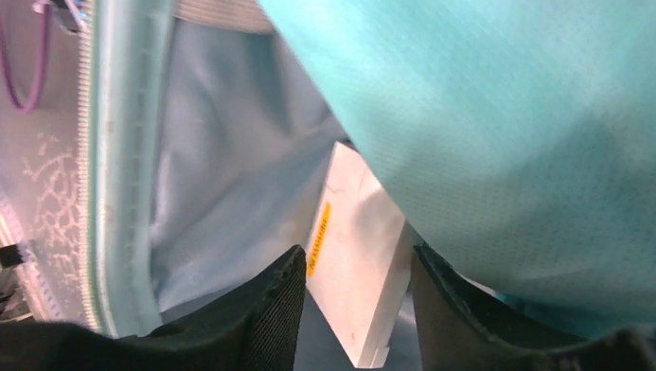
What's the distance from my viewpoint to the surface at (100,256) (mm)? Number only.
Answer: 156
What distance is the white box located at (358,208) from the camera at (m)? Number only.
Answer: 0.166
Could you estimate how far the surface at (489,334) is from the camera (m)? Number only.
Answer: 0.066
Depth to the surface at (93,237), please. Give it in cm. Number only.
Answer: 15.3
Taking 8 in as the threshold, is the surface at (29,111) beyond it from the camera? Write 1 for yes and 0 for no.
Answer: 1
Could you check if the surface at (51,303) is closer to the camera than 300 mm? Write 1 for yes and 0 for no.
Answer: 0
